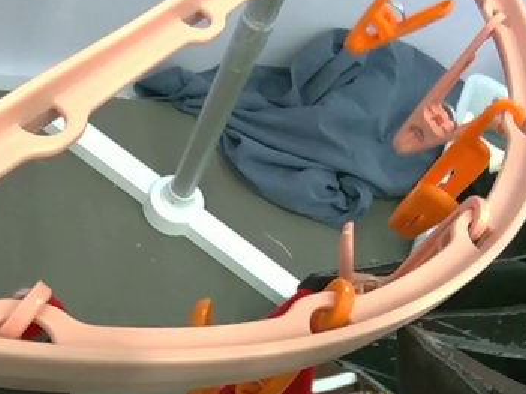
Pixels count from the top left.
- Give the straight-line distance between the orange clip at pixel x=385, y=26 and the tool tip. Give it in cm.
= 20
